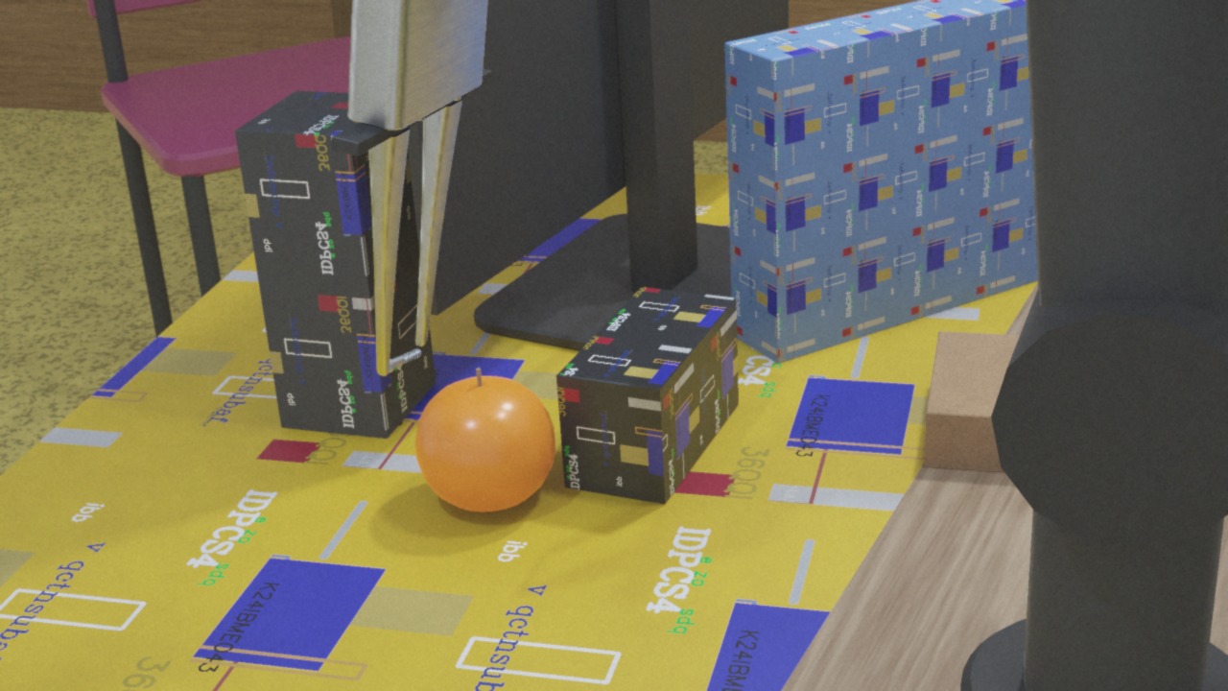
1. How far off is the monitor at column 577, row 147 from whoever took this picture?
108.9 centimeters.
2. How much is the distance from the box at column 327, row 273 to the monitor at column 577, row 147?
19.4 centimeters.
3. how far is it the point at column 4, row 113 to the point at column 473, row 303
301.6 centimeters.
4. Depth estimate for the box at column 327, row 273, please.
98.9 centimeters.
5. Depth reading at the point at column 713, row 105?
125.7 centimeters.
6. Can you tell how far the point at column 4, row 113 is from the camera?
388.2 centimeters.
